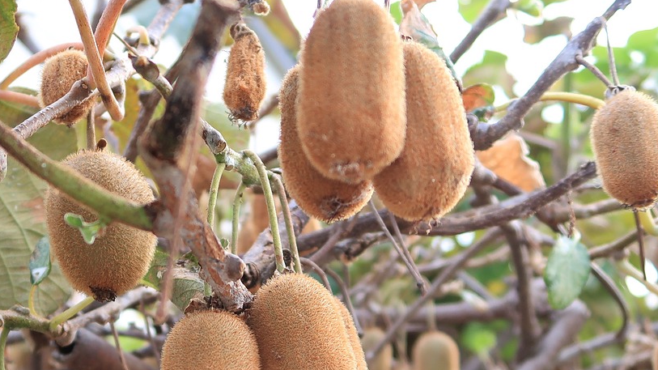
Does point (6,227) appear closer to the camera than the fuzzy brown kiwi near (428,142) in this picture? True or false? False
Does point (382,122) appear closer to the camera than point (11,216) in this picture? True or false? True
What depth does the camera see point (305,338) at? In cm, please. 52.6 centimetres
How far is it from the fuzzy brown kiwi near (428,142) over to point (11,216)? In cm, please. 26.7 centimetres
